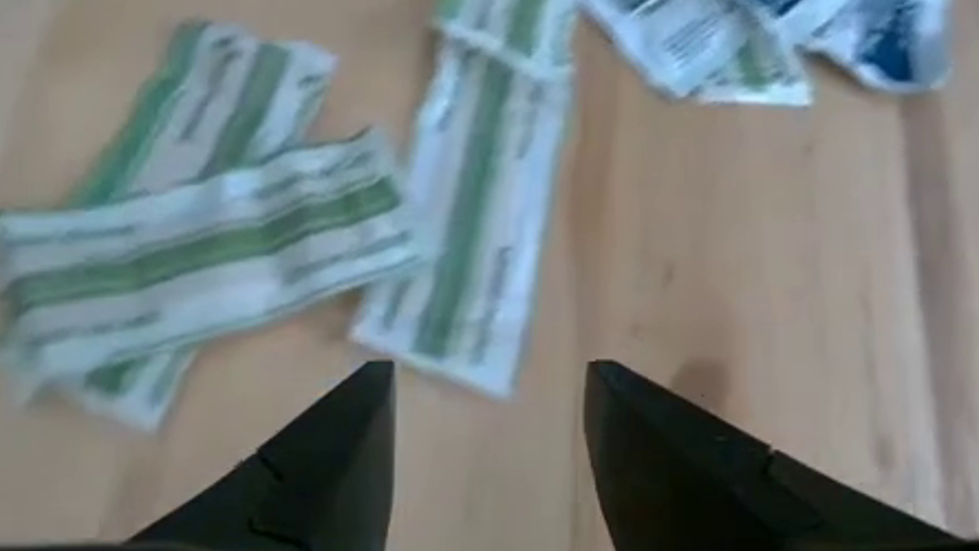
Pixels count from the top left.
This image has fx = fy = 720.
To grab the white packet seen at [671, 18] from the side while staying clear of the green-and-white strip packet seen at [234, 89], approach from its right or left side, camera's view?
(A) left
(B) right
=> B
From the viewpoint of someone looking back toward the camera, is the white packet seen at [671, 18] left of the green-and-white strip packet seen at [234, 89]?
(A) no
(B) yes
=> B
